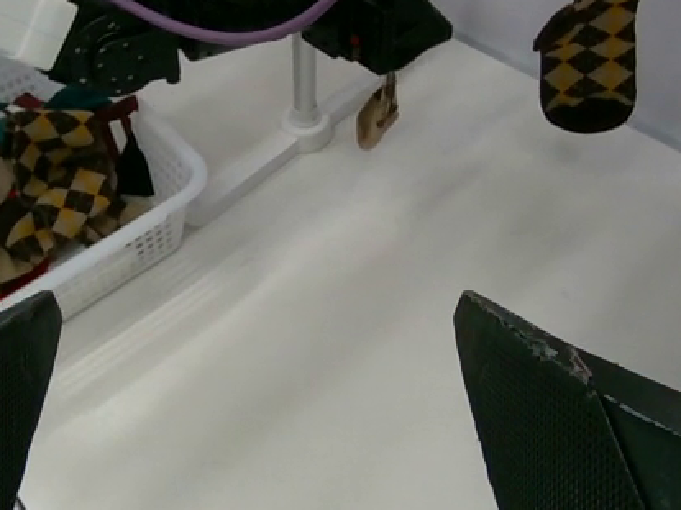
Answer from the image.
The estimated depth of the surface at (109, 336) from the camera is 566mm.
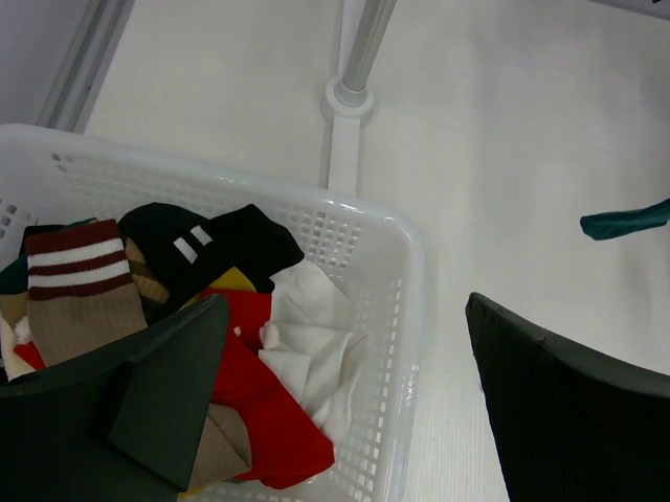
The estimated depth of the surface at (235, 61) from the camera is 461mm.
